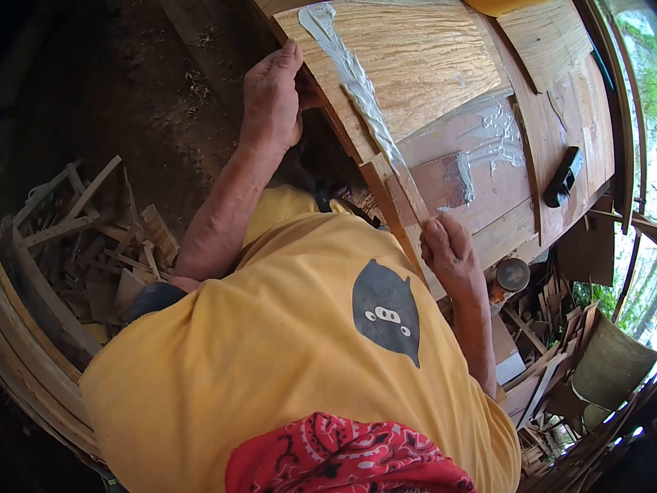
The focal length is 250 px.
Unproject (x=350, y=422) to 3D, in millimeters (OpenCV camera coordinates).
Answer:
(11, 101, 118)

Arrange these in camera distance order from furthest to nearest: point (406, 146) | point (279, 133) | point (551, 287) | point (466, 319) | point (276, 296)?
point (551, 287) → point (406, 146) → point (466, 319) → point (279, 133) → point (276, 296)

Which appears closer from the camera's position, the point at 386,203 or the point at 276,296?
the point at 276,296

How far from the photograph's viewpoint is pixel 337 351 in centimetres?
16.5

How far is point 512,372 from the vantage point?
4.993 ft

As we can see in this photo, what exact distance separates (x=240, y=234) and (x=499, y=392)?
929 mm

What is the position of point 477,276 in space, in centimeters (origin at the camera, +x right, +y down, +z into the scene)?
(18.9, 3.9, 27.9)

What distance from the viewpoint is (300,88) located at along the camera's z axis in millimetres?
258

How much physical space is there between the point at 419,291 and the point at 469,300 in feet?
0.26

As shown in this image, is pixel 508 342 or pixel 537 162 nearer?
pixel 537 162

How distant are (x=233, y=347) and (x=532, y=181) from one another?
70.5 cm

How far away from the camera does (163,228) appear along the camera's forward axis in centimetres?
113.5

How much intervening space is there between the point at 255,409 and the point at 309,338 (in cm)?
6.3

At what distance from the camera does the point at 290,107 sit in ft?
0.72

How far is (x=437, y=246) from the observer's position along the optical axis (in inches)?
11.57

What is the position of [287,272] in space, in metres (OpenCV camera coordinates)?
(-0.037, 0.024, 0.230)

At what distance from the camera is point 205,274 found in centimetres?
29.5

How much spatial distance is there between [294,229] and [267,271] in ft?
0.38

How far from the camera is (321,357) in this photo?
6.15 inches

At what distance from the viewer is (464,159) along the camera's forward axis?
444mm

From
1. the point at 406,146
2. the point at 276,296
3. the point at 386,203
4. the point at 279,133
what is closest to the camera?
the point at 276,296

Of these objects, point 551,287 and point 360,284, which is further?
point 551,287

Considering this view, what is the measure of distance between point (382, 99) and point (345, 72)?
56 mm
